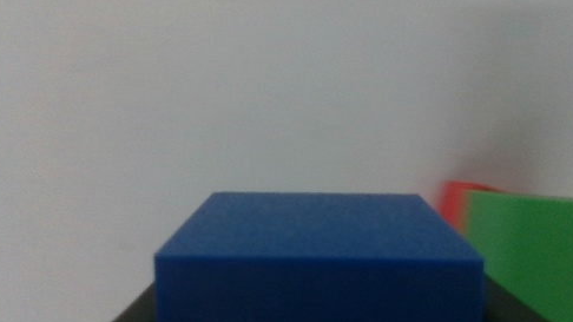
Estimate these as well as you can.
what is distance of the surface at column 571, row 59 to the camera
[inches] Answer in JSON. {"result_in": 11.9}
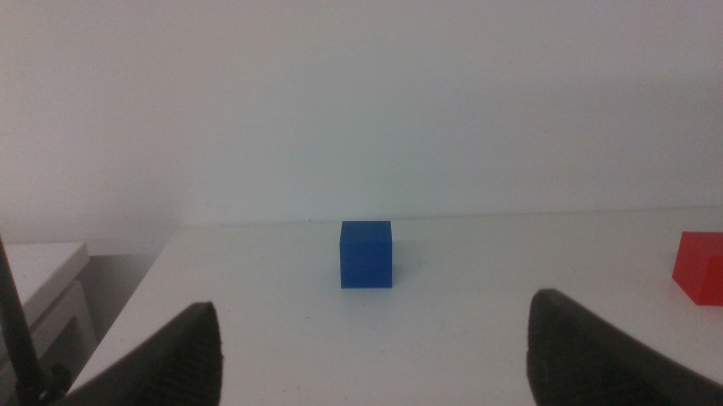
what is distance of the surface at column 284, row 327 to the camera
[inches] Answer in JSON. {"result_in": 17.8}
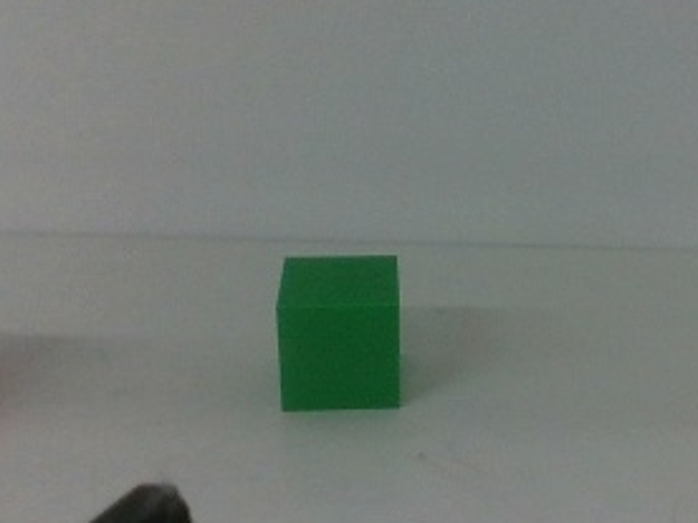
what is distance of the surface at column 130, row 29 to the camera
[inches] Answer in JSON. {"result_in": 25.0}
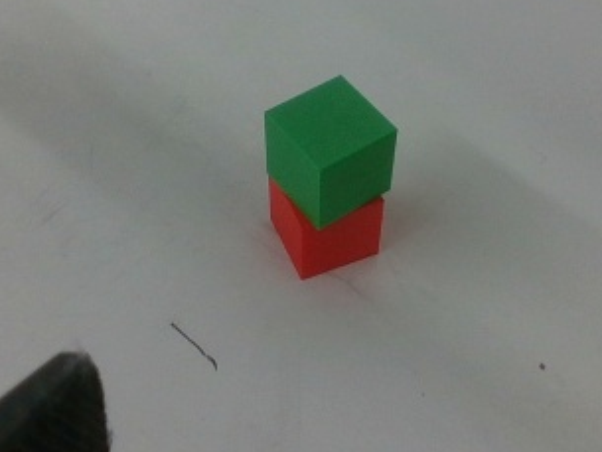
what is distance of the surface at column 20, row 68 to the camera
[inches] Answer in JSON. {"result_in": 24.3}
